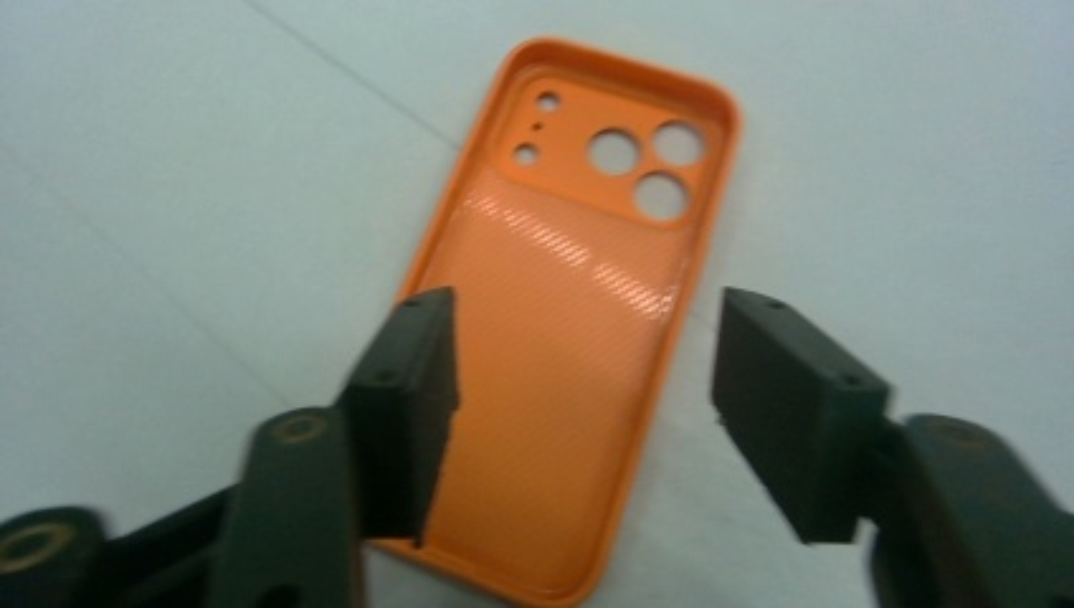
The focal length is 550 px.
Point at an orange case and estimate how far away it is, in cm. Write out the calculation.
Location: (568, 272)
Edge pixels: (456, 574), (622, 58)
Span in the image = √((622 - 456)² + (574 - 58)²) = 542 px
True span ≈ 16.1 cm
Distance = focal length · true span / span in the image = 550 · 16.1 / 542 = 16.3 cm
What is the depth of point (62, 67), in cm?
19.1
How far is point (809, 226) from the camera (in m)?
0.17
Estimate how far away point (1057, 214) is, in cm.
16.6
